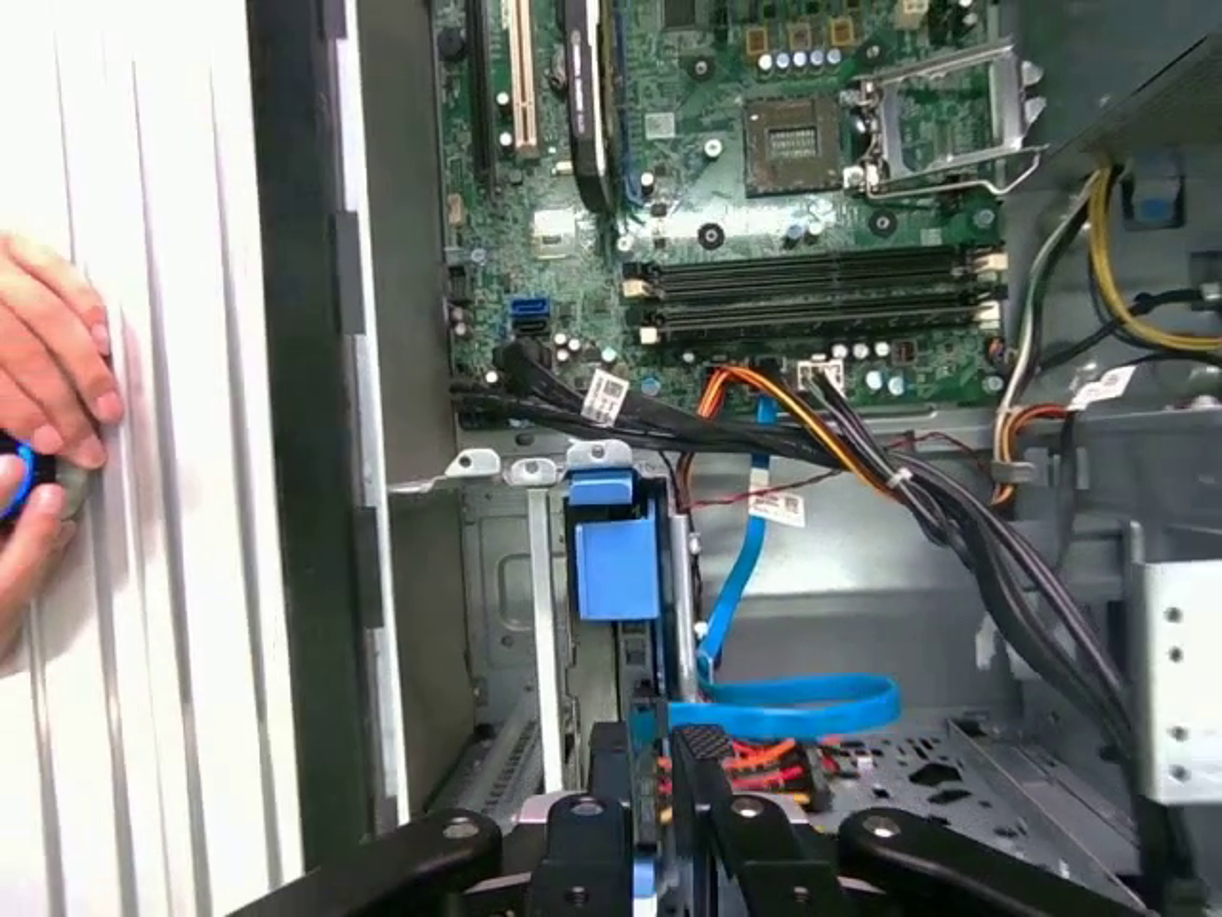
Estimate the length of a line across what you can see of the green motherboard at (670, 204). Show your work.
Physical size ~ 24.4 cm
Endpoints: (445, 204), (997, 204)
Apparent size = 997 - 445 = 552 px
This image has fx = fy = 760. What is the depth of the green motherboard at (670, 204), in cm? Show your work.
Depth = focal length * physical size / apparent size = 760 * 24.4 / 552 = 33.6 cm
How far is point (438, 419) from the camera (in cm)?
31.6
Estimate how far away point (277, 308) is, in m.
0.19
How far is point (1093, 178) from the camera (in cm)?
31.5
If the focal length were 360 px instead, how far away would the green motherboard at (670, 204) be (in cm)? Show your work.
Depth = focal length * physical size / apparent size = 360 * 24.4 / 552 = 15.9 cm
